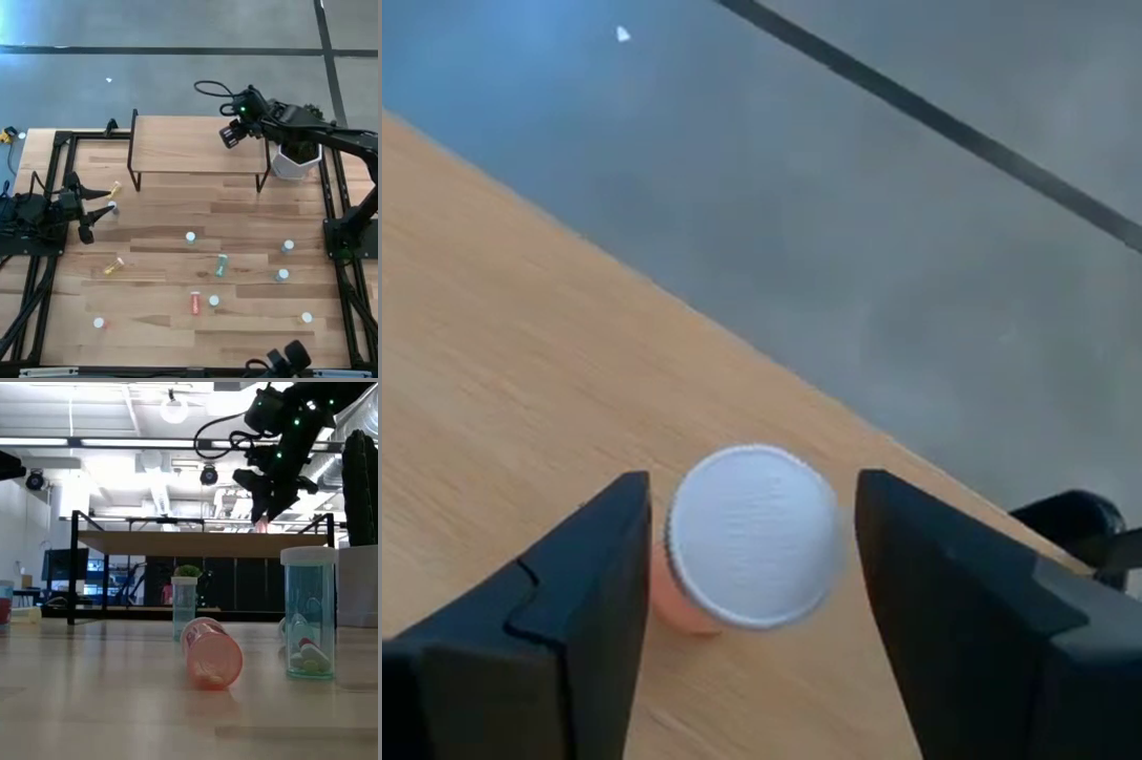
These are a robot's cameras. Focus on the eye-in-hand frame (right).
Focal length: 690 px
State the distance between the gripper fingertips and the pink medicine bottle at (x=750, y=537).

0.014 metres.

